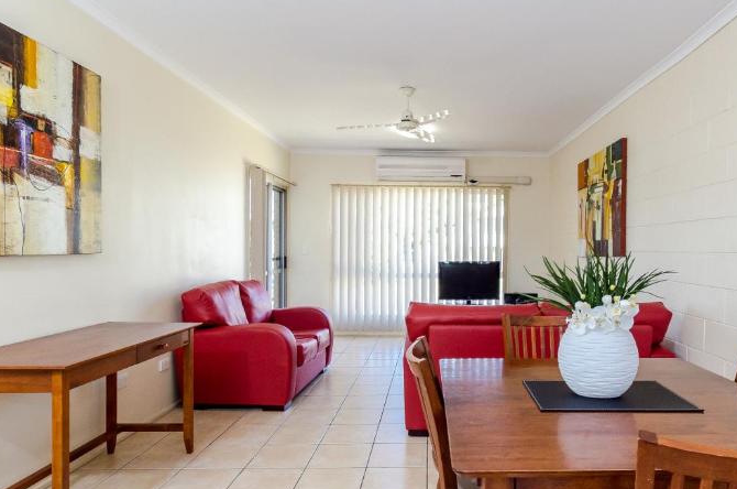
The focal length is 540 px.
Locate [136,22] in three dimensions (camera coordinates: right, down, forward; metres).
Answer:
(-1.34, -1.30, 3.40)

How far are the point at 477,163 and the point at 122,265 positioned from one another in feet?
16.0

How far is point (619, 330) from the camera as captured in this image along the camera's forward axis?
162 centimetres

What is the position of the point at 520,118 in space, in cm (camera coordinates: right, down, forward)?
(154, -126, 526)

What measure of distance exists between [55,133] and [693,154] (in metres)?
3.54

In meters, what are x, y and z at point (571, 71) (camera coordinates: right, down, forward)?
(1.51, -1.28, 3.85)

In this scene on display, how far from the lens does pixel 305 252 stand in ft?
24.0

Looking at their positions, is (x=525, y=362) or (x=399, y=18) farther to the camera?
(x=399, y=18)

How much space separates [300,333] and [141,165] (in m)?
2.05

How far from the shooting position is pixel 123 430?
3.27 meters

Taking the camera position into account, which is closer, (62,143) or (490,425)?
(490,425)

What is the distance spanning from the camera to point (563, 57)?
359 centimetres

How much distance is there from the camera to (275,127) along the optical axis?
6051 mm

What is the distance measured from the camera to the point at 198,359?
4.10 meters

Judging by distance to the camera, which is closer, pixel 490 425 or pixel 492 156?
pixel 490 425

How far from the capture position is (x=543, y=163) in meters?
7.06

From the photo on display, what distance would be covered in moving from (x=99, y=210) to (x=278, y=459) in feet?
5.65

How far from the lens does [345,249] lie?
7293mm

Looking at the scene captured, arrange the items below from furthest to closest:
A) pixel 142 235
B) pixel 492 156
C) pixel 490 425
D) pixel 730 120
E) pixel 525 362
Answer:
1. pixel 492 156
2. pixel 142 235
3. pixel 730 120
4. pixel 525 362
5. pixel 490 425

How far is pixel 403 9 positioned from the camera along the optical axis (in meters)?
2.98

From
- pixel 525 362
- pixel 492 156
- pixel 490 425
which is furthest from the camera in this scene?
pixel 492 156

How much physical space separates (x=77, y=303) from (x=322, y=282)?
14.2ft

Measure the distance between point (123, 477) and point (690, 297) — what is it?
3395mm
